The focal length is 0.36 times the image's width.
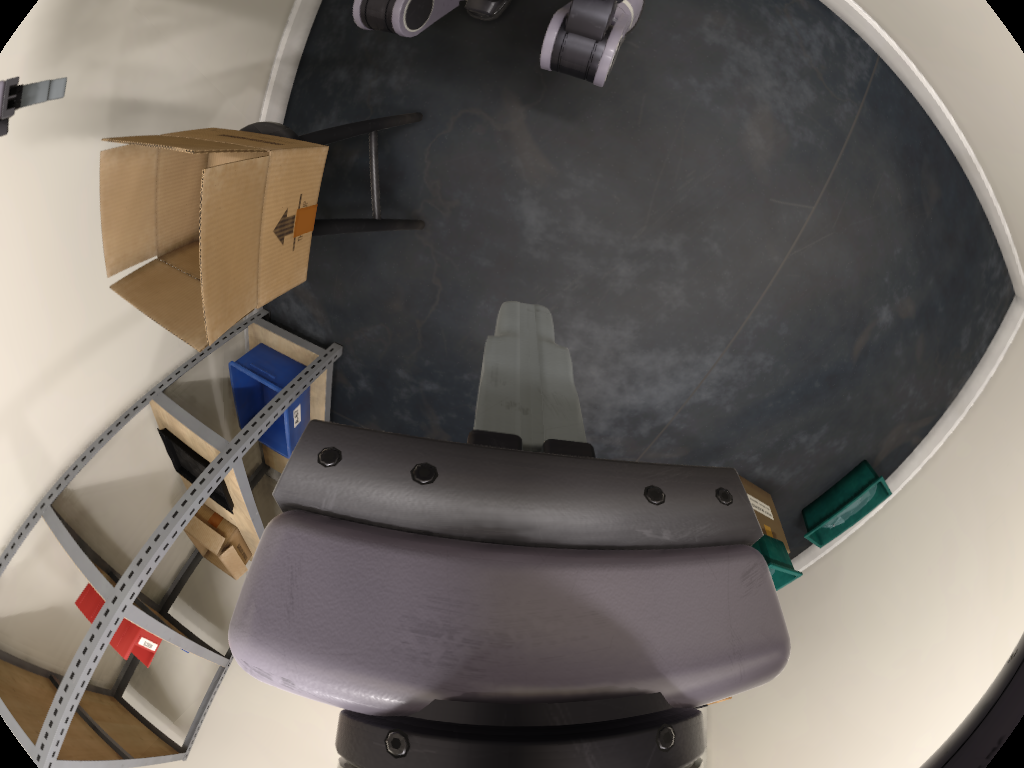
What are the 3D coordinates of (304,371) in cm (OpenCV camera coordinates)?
(-66.2, -4.0, 104.4)

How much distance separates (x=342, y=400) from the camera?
1361 millimetres

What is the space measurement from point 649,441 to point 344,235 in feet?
3.952

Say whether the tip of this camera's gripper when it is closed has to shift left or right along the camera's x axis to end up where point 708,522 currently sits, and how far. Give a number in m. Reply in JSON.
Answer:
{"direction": "right", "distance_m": 0.035}

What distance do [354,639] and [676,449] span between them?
4.347 ft

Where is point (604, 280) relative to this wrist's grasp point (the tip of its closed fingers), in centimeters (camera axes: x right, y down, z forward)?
(24.4, -25.5, 78.4)

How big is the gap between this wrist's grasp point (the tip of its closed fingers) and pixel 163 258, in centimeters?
77.7

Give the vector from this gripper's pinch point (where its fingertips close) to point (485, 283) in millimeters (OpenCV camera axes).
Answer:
(-78, -260, 850)

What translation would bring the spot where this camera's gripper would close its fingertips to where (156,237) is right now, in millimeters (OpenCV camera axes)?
(-681, -258, 272)

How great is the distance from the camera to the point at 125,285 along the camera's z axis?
14.61 inches

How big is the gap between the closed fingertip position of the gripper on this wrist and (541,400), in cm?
6.0

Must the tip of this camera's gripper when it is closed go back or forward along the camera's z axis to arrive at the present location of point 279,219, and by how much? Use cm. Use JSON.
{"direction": "forward", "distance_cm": 27.3}

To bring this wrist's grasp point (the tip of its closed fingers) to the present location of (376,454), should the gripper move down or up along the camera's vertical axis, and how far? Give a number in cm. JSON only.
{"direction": "down", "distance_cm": 3.4}

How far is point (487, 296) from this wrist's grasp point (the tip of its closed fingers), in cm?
90.3

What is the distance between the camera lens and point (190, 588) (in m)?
1.033

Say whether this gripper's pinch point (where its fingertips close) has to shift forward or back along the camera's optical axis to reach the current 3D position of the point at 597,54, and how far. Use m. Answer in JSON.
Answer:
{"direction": "forward", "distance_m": 0.199}

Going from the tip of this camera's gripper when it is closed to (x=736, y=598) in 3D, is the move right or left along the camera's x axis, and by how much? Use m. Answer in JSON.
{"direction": "right", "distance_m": 0.035}

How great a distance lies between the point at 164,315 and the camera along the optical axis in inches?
14.88

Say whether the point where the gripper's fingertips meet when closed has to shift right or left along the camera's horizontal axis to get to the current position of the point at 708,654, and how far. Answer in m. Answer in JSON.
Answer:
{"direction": "right", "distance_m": 0.026}

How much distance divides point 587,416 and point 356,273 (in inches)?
34.50
